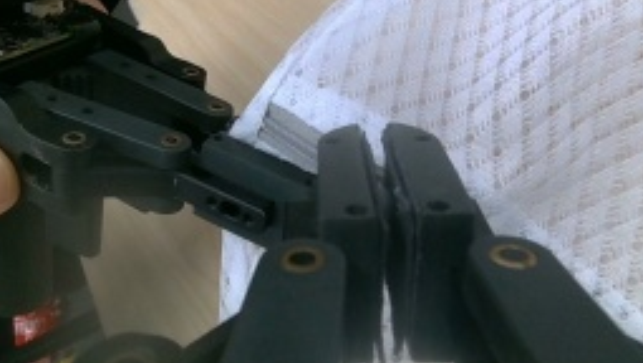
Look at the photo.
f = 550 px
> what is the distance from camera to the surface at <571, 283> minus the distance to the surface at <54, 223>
-73 mm
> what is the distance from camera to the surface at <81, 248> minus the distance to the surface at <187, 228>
-118 mm
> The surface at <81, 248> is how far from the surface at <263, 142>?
57 mm
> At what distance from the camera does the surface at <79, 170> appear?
113 mm
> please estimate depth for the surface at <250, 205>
123 mm
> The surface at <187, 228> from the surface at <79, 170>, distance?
149 mm
